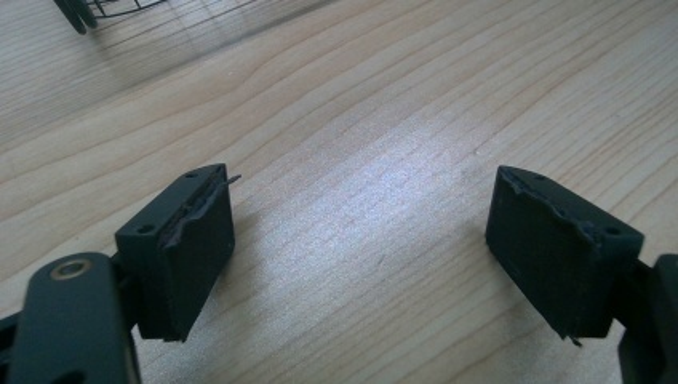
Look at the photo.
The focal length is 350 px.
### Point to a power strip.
Not in frame.

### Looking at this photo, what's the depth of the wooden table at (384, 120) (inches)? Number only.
4.8

